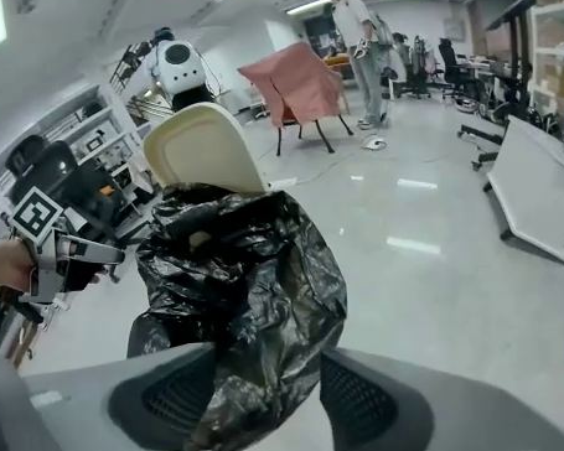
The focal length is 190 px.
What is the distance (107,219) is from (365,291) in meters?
1.58

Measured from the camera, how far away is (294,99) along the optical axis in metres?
1.42

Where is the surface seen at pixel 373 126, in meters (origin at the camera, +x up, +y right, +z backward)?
(1.120, 1.025, -1.960)

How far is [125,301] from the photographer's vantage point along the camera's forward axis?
0.93 meters

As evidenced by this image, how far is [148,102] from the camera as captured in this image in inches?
204.01

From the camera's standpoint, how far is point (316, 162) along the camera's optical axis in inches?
60.56

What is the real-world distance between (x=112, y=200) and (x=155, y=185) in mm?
1721

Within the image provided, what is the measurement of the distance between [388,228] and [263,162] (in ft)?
4.75

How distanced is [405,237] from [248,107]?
608.4 centimetres

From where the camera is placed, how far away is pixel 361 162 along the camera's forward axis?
135.0 cm

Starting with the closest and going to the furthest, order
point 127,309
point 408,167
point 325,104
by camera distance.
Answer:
point 127,309 → point 408,167 → point 325,104

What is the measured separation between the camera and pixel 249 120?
5.15 meters

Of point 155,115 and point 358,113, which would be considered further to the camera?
point 155,115

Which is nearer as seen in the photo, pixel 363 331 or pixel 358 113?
pixel 363 331

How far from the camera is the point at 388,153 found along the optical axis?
1.38m

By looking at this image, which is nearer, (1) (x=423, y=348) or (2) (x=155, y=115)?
(1) (x=423, y=348)

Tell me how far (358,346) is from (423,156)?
142.3cm

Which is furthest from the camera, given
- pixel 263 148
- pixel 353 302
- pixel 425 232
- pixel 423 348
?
pixel 263 148

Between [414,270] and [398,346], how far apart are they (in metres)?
0.30

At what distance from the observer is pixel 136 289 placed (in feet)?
3.23

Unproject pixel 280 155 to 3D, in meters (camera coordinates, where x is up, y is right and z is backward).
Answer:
(0.724, -0.006, -1.930)

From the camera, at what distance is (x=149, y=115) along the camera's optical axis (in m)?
5.44

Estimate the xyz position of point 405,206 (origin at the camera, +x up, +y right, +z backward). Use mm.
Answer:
(114, 633, -895)
